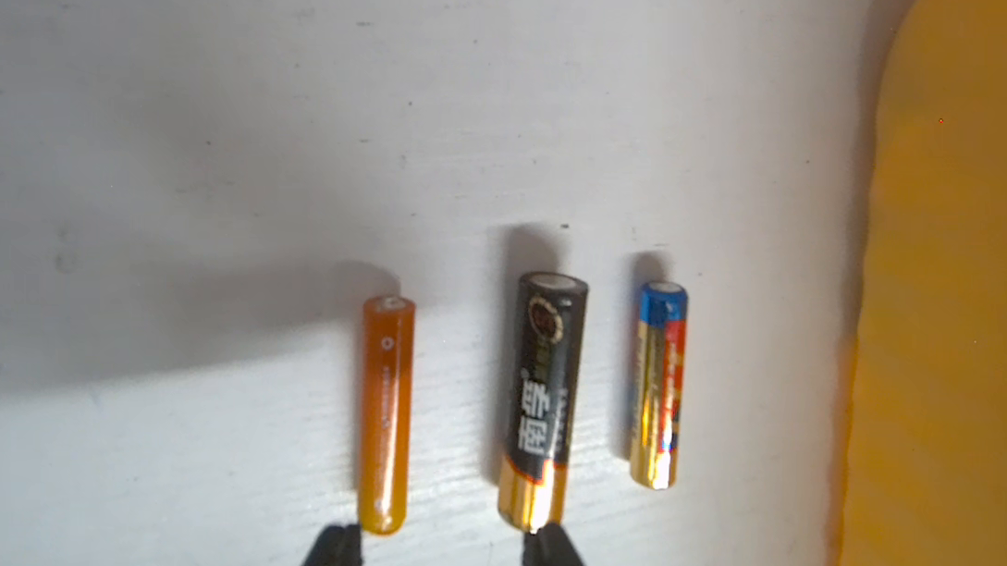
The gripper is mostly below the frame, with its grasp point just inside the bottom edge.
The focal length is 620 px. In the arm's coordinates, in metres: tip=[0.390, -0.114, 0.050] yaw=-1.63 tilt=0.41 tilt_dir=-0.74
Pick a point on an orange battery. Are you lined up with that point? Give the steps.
Orange battery: pixel (390, 313)
Spot straight below the gripper: (408, 447)
Error right in the image ≈ -0.004 m
Error up in the image ≈ 0.026 m
Image right, in the arm's axes = (cos(yaw), sin(yaw)) = (cos(-1.63), sin(-1.63)) = (-0.059, -0.998)
Image up, in the arm's axes = (-sin(yaw), cos(yaw)) = (0.998, -0.059)
Move = error right · image right + error up · image up = -0.004 · (-0.059, -0.998) + 0.026 · (0.998, -0.059) = (0.026, 0.002) m
New position = tip + move = (0.390, -0.114) + (0.026, 0.002) = (0.416, -0.112) m
Length of the move = √(0.026² + 0.002²) = 0.026 m
Lined up (within 0.02 m)? 0.026 ≥ 0.02, so no
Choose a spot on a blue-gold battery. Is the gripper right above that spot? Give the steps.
Blue-gold battery: pixel (661, 298)
Spot straight below the gripper: (408, 447)
Error right in the image ≈ 0.054 m
Error up in the image ≈ 0.024 m
Image right, in the arm's axes = (cos(yaw), sin(yaw)) = (cos(-1.63), sin(-1.63)) = (-0.059, -0.998)
Image up, in the arm's axes = (-sin(yaw), cos(yaw)) = (0.998, -0.059)
Move = error right · image right + error up · image up = 0.054 · (-0.059, -0.998) + 0.024 · (0.998, -0.059) = (0.021, -0.055) m
New position = tip + move = (0.390, -0.114) + (0.021, -0.055) = (0.411, -0.169) m
Length of the move = √(0.021² + (-0.055)²) = 0.059 m
Lined up (within 0.02 m)? 0.059 ≥ 0.02, so no
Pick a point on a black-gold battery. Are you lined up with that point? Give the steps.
Black-gold battery: pixel (550, 294)
Spot straight below the gripper: (408, 447)
Error right in the image ≈ 0.027 m
Error up in the image ≈ 0.029 m
Image right, in the arm's axes = (cos(yaw), sin(yaw)) = (cos(-1.63), sin(-1.63)) = (-0.059, -0.998)
Image up, in the arm's axes = (-sin(yaw), cos(yaw)) = (0.998, -0.059)
Move = error right · image right + error up · image up = 0.027 · (-0.059, -0.998) + 0.029 · (0.998, -0.059) = (0.027, -0.029) m
New position = tip + move = (0.390, -0.114) + (0.027, -0.029) = (0.417, -0.143) m
Length of the move = √(0.027² + (-0.029)²) = 0.040 m
Lined up (within 0.02 m)? 0.040 ≥ 0.02, so no
